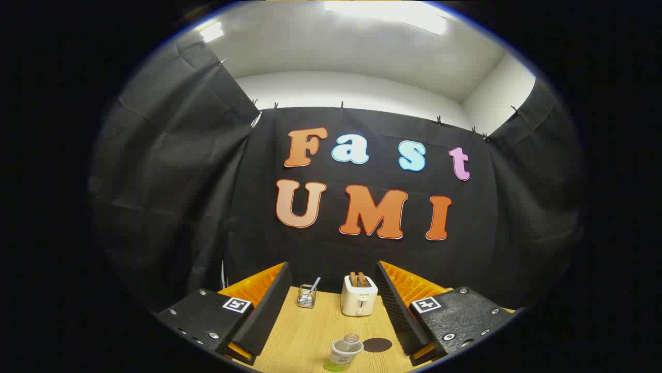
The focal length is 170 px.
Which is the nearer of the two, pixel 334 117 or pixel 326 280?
pixel 326 280

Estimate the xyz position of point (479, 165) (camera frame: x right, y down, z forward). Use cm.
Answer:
(117.5, -25.8, 99.1)

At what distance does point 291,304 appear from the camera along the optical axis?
563mm

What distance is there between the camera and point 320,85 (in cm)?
179.9

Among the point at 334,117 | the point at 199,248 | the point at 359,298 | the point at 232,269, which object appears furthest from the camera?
the point at 334,117

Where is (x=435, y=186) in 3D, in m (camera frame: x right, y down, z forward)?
(0.631, -0.046, 0.941)

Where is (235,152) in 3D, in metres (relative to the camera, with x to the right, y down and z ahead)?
(-0.682, -0.322, 0.987)

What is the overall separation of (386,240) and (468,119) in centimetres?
237.5

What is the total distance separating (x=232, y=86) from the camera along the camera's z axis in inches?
31.29

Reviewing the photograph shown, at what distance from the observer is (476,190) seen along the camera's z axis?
0.930 meters

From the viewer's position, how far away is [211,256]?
28.01 inches

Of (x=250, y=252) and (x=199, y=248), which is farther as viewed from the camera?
(x=250, y=252)

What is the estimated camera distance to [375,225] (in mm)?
872

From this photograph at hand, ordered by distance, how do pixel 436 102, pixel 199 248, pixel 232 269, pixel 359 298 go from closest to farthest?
pixel 359 298 → pixel 199 248 → pixel 232 269 → pixel 436 102

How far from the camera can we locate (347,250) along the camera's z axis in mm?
851

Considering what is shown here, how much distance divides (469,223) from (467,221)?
3.0cm

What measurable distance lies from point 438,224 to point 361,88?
6.573 ft

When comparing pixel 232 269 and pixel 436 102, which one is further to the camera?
pixel 436 102

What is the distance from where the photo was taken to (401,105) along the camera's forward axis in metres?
1.659

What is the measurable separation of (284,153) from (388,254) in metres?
0.967

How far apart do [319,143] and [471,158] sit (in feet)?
3.982

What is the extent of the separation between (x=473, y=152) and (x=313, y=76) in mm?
2304

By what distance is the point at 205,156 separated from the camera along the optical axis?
2.337 ft
